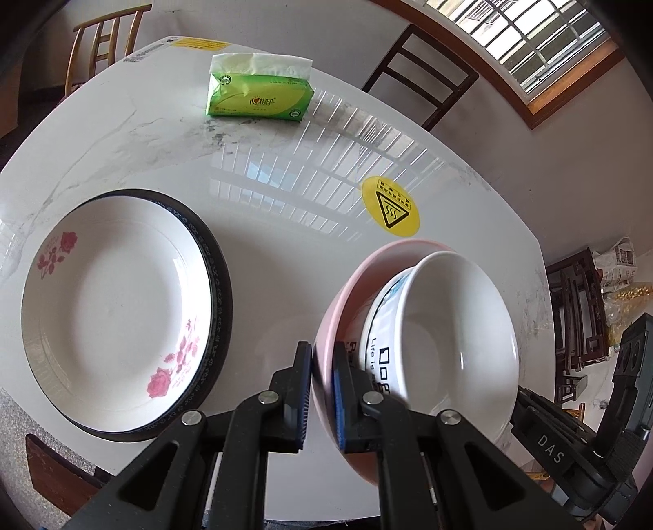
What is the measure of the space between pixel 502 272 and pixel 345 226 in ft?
1.201

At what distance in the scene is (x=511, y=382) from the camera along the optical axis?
120 millimetres

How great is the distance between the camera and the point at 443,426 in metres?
0.062

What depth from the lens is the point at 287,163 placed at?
0.269 metres

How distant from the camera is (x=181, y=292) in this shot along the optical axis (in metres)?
0.160

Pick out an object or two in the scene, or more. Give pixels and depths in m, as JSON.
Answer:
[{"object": "black-rimmed plate", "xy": [218, 277], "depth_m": 0.172}, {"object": "yellow warning sticker", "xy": [392, 212], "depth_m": 0.312}, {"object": "green tissue pack", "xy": [256, 98], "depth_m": 0.236}, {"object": "white printed bowl", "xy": [449, 326], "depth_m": 0.156}, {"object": "rose-patterned white plate", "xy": [114, 294], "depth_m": 0.147}, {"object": "white marble table", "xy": [285, 253], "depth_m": 0.231}]

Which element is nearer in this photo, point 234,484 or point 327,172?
point 234,484

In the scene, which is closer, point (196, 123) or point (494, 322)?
point (494, 322)

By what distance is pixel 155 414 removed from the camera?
0.113 m

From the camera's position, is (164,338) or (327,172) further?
(327,172)

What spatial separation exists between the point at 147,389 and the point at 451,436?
0.176 metres

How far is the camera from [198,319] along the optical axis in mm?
149

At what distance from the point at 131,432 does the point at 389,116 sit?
2.007 feet

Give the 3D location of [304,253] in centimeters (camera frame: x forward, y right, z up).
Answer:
(23.9, -1.7, 2.7)

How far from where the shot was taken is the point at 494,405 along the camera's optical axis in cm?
12.0

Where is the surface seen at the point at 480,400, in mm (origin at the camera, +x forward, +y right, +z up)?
(131, 107, -80)

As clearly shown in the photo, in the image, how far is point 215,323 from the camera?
0.158 meters

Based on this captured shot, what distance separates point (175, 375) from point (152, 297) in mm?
63
